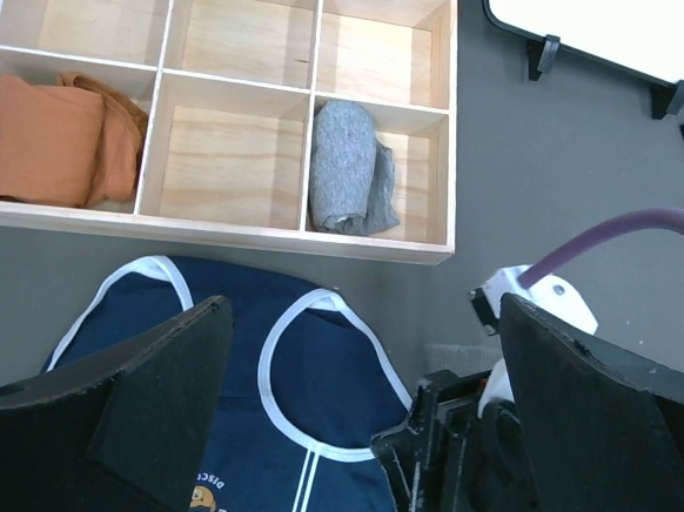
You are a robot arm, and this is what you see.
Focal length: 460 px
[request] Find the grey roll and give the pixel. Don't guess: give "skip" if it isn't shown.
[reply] column 346, row 168
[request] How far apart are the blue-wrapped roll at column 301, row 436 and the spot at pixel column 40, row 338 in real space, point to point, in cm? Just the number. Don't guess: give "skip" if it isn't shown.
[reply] skip
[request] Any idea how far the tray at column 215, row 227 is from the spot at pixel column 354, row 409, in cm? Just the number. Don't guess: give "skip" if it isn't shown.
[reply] 16.8
